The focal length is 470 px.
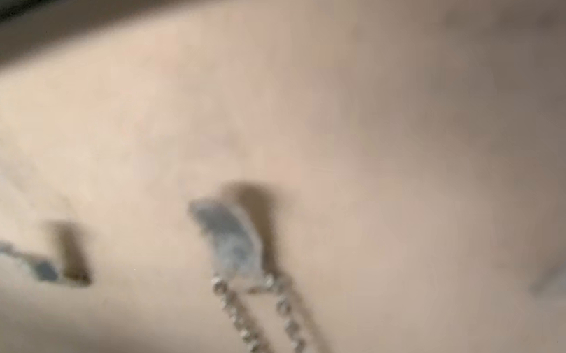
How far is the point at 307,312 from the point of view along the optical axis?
0.078m

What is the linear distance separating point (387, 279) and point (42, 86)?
0.185 feet

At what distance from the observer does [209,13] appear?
0.053 meters

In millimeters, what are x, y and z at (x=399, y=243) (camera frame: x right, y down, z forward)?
(15, 8, 65)

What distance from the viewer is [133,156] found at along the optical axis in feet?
0.226

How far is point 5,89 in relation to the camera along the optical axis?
0.069 meters

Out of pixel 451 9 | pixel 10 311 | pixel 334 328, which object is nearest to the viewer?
pixel 451 9

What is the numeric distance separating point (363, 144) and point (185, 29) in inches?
0.97

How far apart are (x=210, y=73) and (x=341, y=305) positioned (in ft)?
0.130

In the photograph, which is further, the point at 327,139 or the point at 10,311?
the point at 10,311

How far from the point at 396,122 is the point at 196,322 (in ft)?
0.179

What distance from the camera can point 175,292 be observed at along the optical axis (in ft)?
0.280

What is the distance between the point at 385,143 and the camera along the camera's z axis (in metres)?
0.057

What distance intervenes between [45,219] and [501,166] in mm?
76

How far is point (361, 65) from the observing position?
0.052 metres

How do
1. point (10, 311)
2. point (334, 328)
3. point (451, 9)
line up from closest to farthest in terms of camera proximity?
1. point (451, 9)
2. point (334, 328)
3. point (10, 311)

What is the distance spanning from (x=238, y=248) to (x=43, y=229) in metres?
0.042

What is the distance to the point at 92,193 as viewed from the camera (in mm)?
76

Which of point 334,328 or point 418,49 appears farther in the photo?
point 334,328

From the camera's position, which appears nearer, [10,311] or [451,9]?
[451,9]

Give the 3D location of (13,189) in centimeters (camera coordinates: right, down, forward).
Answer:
(-5.0, 0.2, 8.3)

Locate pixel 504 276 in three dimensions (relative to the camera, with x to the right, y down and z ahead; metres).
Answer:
(0.028, 0.012, 0.063)

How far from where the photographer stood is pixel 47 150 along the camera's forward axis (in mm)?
73
